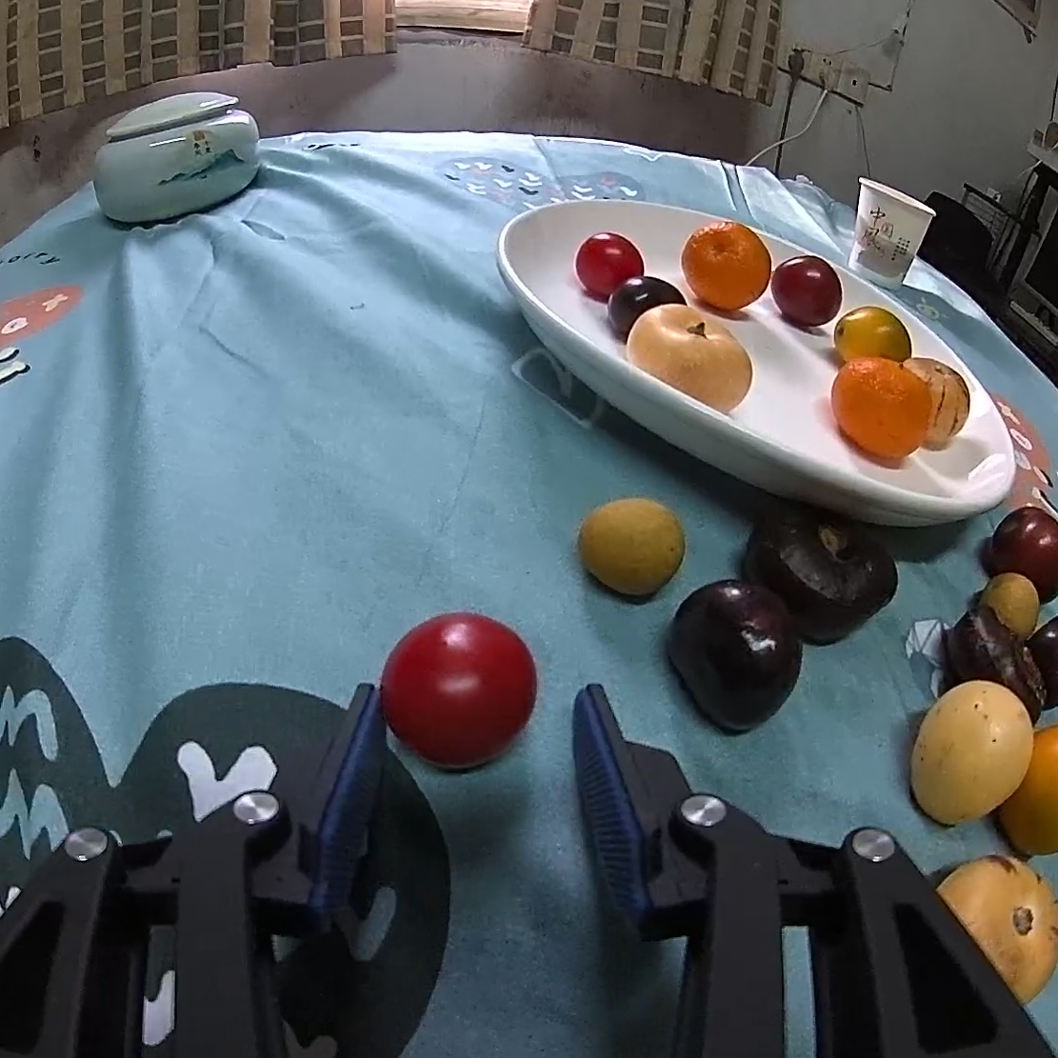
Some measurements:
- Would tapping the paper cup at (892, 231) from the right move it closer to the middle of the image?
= yes
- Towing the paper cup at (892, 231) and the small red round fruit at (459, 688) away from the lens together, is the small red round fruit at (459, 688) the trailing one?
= yes
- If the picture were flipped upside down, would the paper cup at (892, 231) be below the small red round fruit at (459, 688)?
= yes
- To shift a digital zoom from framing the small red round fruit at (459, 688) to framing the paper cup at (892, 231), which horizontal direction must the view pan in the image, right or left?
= right
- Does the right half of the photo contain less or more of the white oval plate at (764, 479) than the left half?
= more
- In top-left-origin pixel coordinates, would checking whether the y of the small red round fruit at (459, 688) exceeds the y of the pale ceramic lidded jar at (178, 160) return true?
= yes
